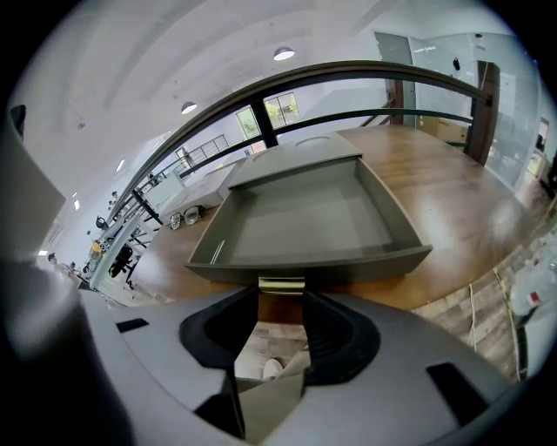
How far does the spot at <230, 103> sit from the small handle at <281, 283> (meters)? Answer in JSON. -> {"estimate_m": 0.719}
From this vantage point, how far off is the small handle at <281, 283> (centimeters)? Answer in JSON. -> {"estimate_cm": 8.3}
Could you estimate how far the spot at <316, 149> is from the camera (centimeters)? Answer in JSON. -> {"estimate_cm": 23.0}
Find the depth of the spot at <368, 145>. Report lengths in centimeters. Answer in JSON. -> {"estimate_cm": 29.5}
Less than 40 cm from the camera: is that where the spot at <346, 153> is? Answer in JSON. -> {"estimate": true}
